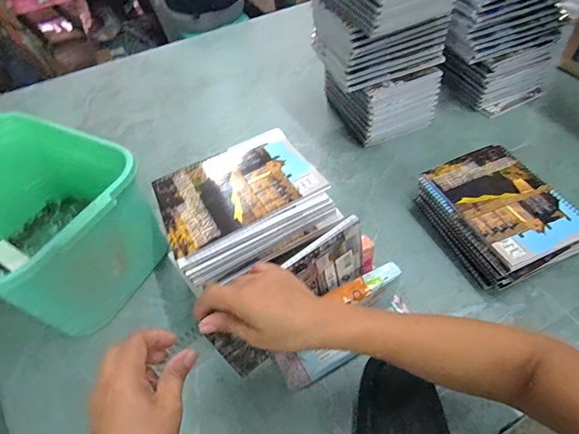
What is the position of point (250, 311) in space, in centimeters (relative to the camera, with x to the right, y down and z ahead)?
(-3.3, 8.1, 31.8)

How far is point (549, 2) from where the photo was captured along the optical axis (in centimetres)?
66.0

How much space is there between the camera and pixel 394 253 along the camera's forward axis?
58.5cm

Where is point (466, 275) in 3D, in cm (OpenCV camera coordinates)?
(26.9, 8.9, 54.5)

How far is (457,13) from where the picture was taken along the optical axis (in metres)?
0.656

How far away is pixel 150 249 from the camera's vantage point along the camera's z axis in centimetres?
59.9

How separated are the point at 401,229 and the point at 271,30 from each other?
2.889 ft

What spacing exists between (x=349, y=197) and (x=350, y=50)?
0.251 m

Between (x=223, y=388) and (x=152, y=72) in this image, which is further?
(x=152, y=72)

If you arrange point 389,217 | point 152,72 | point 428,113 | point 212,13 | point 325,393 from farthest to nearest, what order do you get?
point 212,13
point 152,72
point 428,113
point 389,217
point 325,393

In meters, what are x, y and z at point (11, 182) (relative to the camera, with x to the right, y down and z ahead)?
(-0.487, -0.060, 0.679)

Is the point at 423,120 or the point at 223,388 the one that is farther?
the point at 423,120

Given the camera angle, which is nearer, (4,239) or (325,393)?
(325,393)

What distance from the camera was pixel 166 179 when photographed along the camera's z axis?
52.0 centimetres

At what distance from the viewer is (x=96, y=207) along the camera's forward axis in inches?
18.38

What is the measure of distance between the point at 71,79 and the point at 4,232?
2.070 ft

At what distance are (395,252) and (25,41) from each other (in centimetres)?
202.2

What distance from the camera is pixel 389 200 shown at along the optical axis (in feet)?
2.163

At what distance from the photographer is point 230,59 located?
1.083 meters

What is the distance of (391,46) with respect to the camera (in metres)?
0.644

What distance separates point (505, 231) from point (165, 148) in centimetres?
68.3

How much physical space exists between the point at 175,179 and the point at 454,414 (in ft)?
1.537

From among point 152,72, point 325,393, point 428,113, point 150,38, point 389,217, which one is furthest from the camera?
point 150,38
